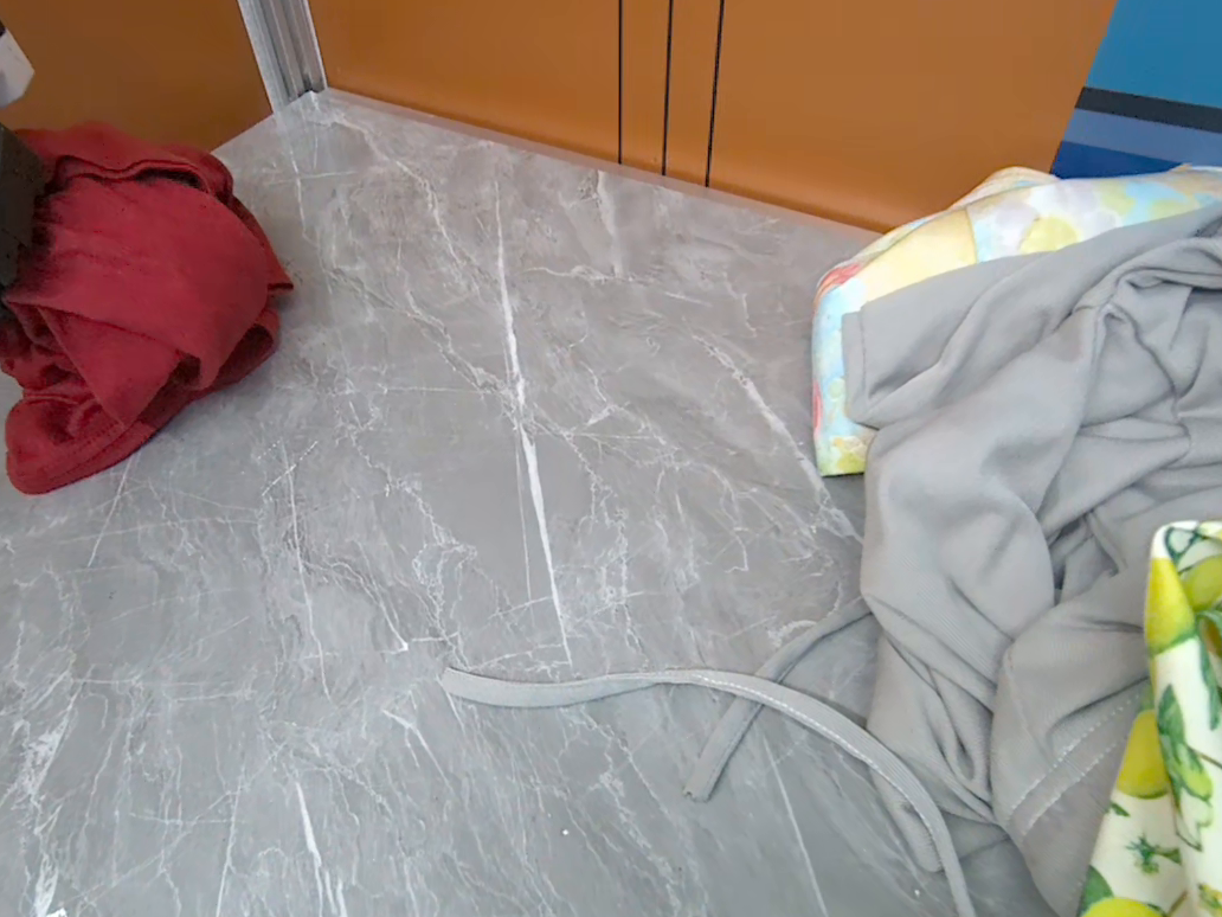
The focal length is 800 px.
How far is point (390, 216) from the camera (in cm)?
55.2
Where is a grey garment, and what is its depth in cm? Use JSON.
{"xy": [1126, 383], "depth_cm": 27.6}
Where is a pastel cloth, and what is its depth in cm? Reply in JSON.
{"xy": [1031, 210], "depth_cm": 32.0}
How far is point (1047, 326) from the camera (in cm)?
30.1
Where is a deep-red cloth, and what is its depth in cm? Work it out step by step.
Position in the image: (148, 288)
Opposite edges: (7, 293), (262, 360)
Size in the image = √((262 - 7)² + (360 - 293)²) = 264 px
Actual size ≈ 13.3 cm
Depth = focal length · actual size / size in the image = 800 · 13.3 / 264 = 40.3 cm
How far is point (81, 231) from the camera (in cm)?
36.5
